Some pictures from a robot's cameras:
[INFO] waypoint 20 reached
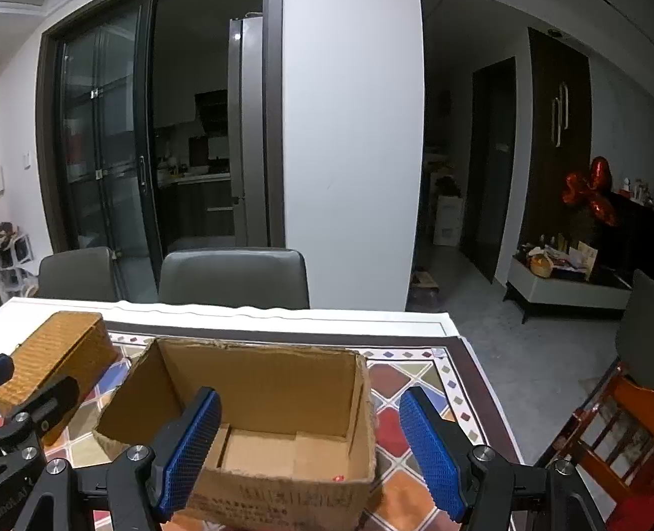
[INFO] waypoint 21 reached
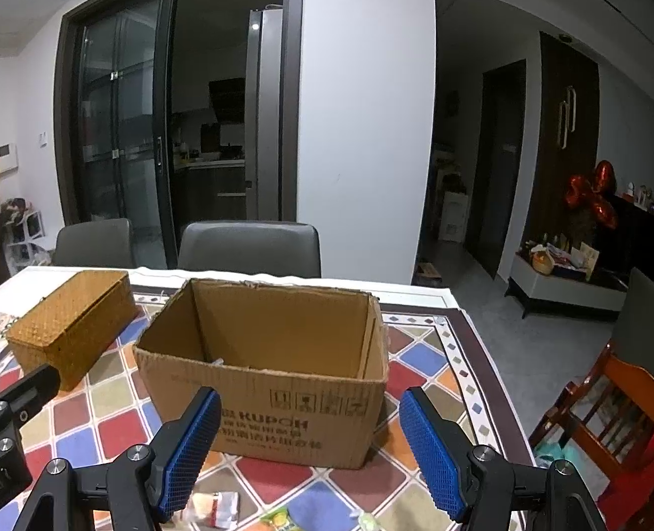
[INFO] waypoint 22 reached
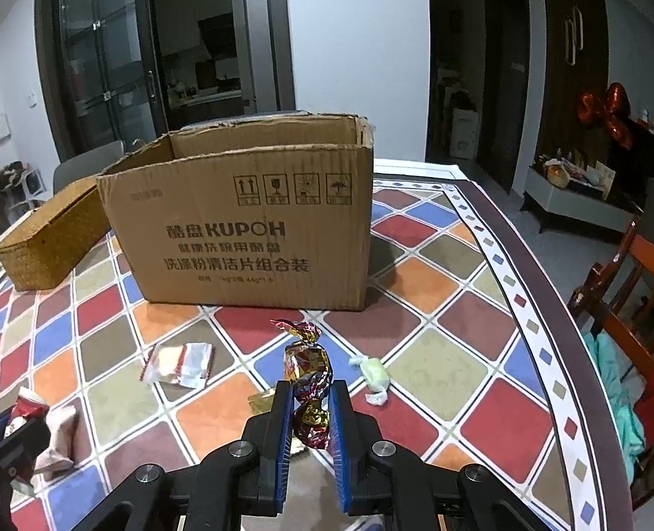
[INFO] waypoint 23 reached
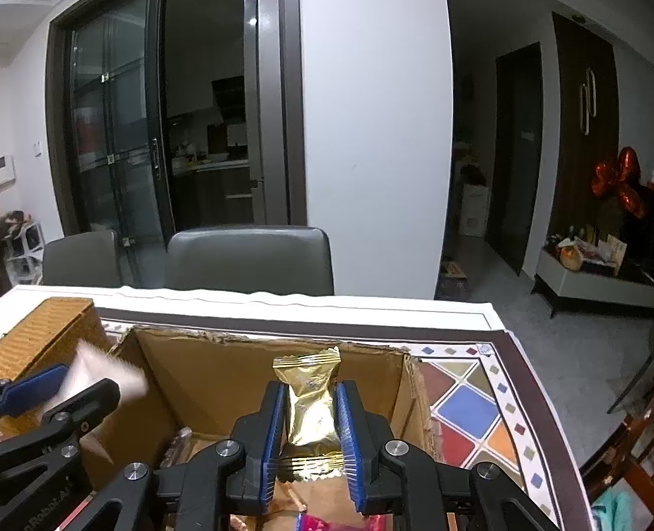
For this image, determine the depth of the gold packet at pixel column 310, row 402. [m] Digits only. 0.11
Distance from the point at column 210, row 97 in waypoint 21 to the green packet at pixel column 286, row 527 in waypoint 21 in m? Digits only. 3.86
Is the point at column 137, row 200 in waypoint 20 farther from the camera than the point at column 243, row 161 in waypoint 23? nope
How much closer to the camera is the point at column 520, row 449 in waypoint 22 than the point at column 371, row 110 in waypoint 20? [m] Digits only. 1.01
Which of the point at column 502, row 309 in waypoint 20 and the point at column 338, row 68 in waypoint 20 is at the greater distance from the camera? point at column 502, row 309 in waypoint 20
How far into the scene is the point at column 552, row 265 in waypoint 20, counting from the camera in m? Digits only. 1.75
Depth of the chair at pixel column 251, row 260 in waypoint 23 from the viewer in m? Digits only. 0.62
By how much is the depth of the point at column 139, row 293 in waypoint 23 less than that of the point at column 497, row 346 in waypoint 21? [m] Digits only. 1.07
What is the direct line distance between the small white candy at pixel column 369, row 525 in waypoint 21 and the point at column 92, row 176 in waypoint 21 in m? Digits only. 2.15
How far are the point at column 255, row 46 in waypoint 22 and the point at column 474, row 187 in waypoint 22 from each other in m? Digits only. 1.31
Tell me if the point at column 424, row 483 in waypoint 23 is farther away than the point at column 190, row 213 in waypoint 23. nope
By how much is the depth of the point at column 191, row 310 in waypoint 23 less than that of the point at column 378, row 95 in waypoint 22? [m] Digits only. 0.67
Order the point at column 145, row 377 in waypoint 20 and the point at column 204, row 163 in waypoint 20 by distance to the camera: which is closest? point at column 145, row 377 in waypoint 20
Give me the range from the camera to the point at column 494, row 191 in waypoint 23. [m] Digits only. 2.84
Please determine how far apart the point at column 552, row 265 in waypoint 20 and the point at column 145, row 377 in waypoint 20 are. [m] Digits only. 2.32
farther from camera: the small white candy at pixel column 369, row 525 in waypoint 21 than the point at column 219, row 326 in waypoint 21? nope
